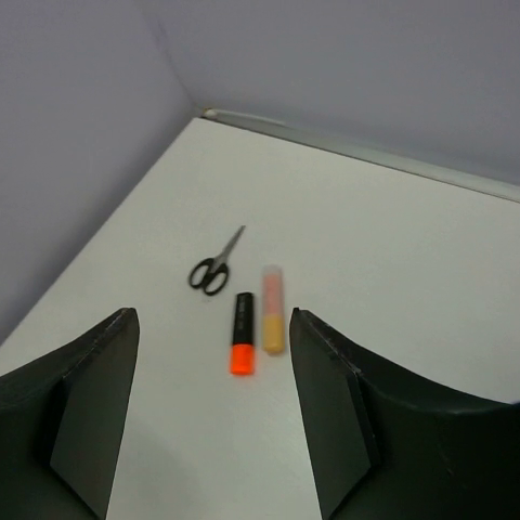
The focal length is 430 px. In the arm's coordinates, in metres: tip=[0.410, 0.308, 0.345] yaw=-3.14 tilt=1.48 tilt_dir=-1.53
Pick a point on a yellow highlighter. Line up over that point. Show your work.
Yellow highlighter: at (274, 325)
Going straight down, the gripper lands at: (357, 471)
Gap right in the image ~ -0.065 m
Gap up in the image ~ 0.160 m
Image right, in the arm's axes = (cos(yaw), sin(yaw)) = (cos(-3.14), sin(-3.14)) = (-1.000, -0.002)
Image up, in the arm's axes = (-sin(yaw), cos(yaw)) = (0.002, -1.000)
Move = gap right * image right + gap up * image up = -0.065 * (-1.000, -0.002) + 0.160 * (0.002, -1.000) = (0.065, -0.160) m
Target = tip + move = (0.410, 0.308) + (0.065, -0.160) = (0.475, 0.148) m
Distance to move = sqrt(0.065**2 + (-0.160)**2) = 0.173 m
Lined up to begin with (within 0.02 m)? 0.173 >= 0.02, so no
